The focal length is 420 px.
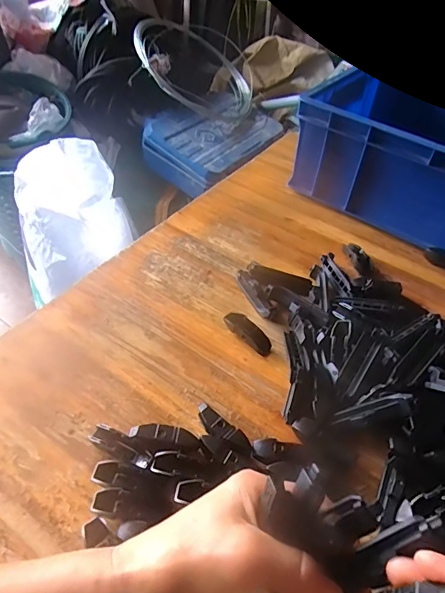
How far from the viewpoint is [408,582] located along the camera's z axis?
18.3cm

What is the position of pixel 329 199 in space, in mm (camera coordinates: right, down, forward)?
(142, -129, 560)

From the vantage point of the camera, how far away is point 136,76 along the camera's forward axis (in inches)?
49.58

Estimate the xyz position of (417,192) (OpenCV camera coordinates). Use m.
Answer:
(0.228, -0.122, 0.495)

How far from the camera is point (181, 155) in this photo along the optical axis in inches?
48.57

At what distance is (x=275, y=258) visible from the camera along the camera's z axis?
0.49 meters

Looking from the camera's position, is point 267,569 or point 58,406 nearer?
point 267,569

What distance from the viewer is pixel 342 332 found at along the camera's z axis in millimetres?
382

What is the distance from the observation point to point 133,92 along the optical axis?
1284 millimetres

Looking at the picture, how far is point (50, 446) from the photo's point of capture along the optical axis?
0.32 metres

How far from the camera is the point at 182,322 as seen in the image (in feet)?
1.37

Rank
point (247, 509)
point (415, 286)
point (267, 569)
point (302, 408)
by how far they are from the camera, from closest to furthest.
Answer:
point (267, 569) < point (247, 509) < point (302, 408) < point (415, 286)

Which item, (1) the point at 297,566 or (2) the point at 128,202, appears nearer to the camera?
(1) the point at 297,566

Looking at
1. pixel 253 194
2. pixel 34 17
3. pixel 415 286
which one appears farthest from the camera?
pixel 34 17

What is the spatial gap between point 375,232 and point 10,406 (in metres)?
0.45

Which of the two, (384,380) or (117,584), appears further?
(384,380)

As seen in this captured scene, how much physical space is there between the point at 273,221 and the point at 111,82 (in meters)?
1.01

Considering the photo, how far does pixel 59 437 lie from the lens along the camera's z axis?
0.33 meters

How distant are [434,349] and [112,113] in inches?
48.48

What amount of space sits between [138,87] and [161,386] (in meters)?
1.17

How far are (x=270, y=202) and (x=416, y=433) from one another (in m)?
0.35

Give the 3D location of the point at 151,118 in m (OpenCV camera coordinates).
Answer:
(-0.218, -0.548, 1.306)
